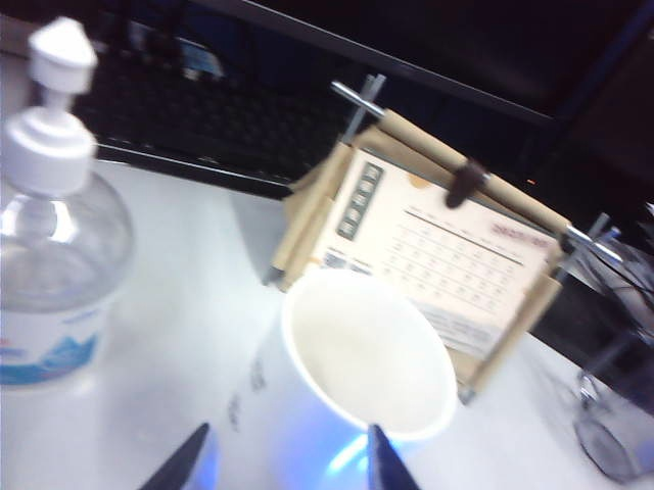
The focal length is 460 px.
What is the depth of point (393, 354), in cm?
23.7
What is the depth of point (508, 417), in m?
0.39
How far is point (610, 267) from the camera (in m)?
0.70
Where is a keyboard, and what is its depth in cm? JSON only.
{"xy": [230, 133], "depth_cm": 43.6}
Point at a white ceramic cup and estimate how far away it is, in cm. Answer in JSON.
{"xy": [351, 359], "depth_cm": 25.3}
